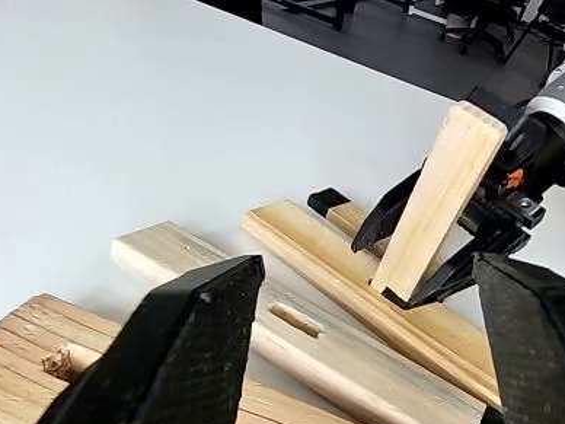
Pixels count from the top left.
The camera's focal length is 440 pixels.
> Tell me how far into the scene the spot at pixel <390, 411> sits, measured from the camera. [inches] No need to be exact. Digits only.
8
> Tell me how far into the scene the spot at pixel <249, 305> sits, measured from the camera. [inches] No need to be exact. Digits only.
4
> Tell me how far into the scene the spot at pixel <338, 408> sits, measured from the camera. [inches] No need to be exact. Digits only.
8
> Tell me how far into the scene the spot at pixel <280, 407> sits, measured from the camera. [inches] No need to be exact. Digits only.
7
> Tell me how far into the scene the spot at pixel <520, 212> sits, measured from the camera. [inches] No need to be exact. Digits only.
9
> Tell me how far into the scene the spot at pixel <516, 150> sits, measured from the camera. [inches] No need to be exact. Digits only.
9
